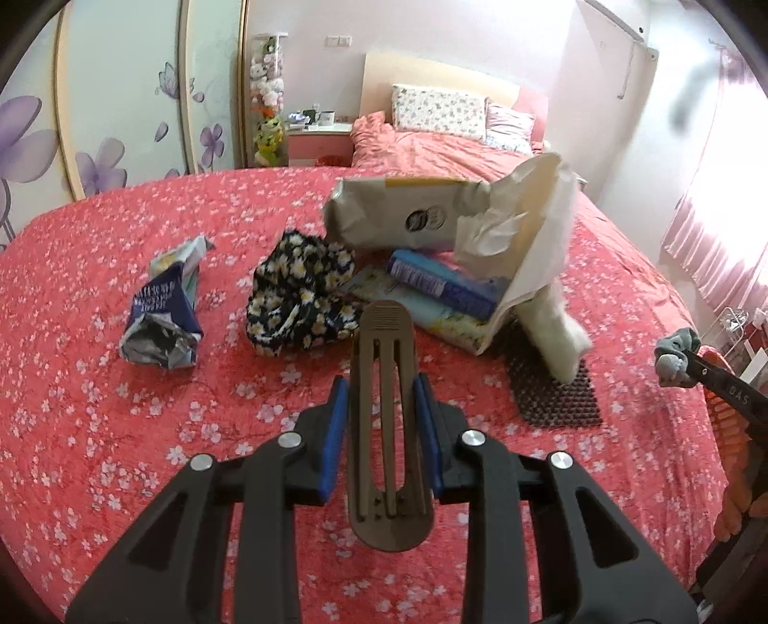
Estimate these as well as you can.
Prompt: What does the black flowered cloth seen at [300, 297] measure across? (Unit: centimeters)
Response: roughly 6.2 centimeters

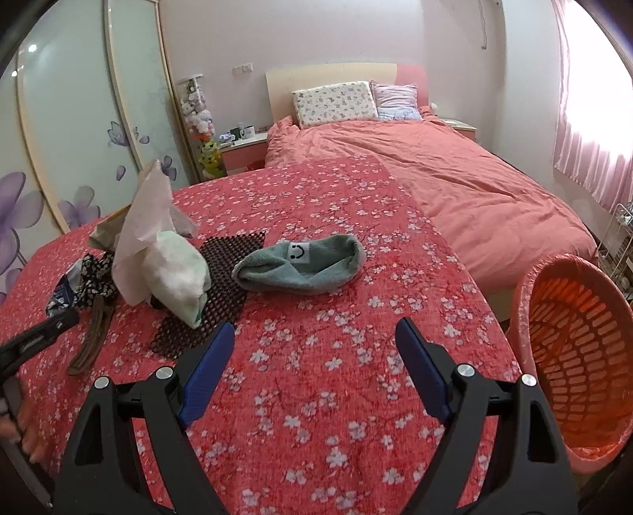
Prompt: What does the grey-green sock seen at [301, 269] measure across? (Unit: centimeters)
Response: roughly 4.3 centimeters

